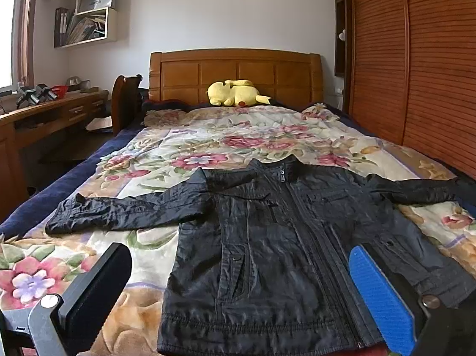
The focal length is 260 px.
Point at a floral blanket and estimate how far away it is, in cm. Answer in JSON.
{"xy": [179, 152], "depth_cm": 106.4}
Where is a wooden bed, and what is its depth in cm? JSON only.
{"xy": [233, 68], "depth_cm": 198.1}
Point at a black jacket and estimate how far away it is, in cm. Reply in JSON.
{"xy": [280, 262], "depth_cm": 41.0}
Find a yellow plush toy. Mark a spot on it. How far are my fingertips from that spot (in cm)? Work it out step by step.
Where the fingertips would meet: at (240, 243), depth ≈ 13.1 cm
Yellow plush toy: at (236, 93), depth ≈ 185.1 cm
Forward = object depth - fingertip depth = 185.1 - 13.1 = 172.0 cm
Right of the fingertips ≈ -3.2 cm
Down from the fingertips ≈ -64.0 cm
Total distance = √(forward² + right² + down²) = √(172.0² + (-3.2)² + (-64.0)²) = 183.5 cm
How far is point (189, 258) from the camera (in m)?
0.436
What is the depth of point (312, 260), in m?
0.424
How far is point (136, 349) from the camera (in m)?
0.247
